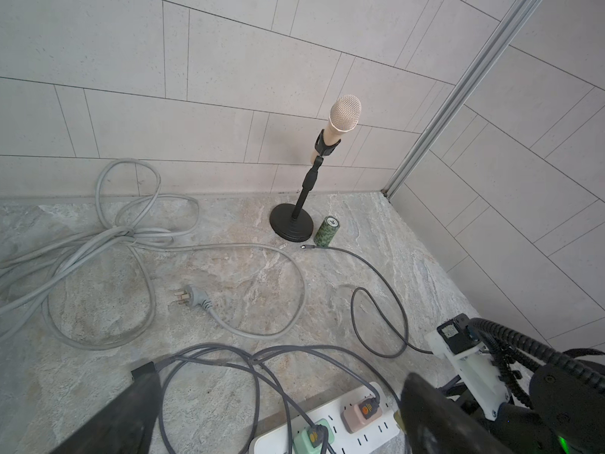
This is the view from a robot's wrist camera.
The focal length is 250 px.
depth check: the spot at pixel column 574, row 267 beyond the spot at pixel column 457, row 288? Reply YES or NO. NO
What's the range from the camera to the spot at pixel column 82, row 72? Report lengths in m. approx. 0.379 m
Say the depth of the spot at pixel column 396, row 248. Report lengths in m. approx. 0.717 m
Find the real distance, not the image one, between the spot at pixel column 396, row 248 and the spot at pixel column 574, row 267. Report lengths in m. approx. 0.347 m
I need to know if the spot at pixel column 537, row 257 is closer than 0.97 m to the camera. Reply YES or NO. YES
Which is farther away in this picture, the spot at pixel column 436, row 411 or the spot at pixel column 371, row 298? the spot at pixel column 371, row 298
